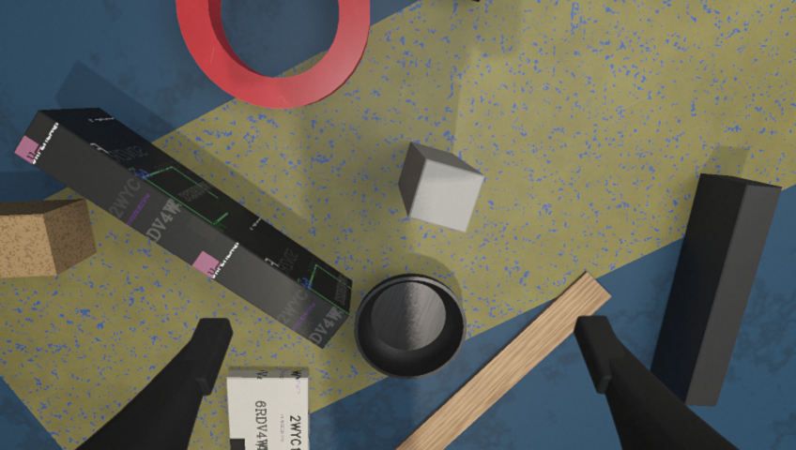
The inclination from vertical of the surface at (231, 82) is 90 deg.
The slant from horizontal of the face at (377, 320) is 0 deg.
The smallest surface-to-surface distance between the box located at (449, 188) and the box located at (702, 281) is 7.1 inches.
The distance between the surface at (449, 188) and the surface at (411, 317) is 5.9 inches.
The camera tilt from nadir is 15 deg.
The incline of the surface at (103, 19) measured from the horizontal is 0 deg.
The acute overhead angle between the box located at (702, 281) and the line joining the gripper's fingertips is 84 deg.
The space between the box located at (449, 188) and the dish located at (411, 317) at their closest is 2.1 inches.
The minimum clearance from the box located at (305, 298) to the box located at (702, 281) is 9.6 inches.
